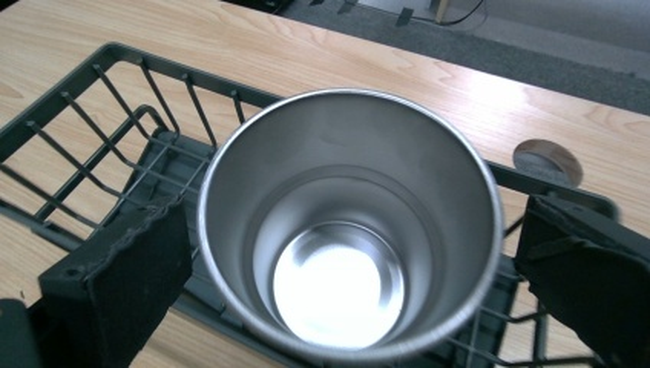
Next, the distance between the spot at pixel (91, 45) and the small round disc @ (548, 161). Answer in a sentence. That's roughly 17.1 inches.
Find the depth of the table @ (322, 52). Tell me briefly. Looks like 12.6 inches.
depth of the small round disc @ (548, 161)
Tell me briefly. Somewhere near 10.7 inches.
Could you work out the distance between the steel cup @ (348, 223) and the table @ (322, 52)? Answer in a sentence. It's about 9.2 inches.
Camera distance of the steel cup @ (348, 223)? Answer in a sentence. It's about 5.2 inches away.
At what distance from the camera does the spot at pixel (407, 86) appear? Tell me briefly. Depth: 11.6 inches.
Tell me the distance between the camera and the spot at pixel (175, 123). Answer in a sentence. It's roughly 7.9 inches from the lens.
Which object lies further away from the lens, the spot at pixel (377, 195) or the spot at pixel (25, 20)? Answer in a sentence. The spot at pixel (25, 20) is farther.
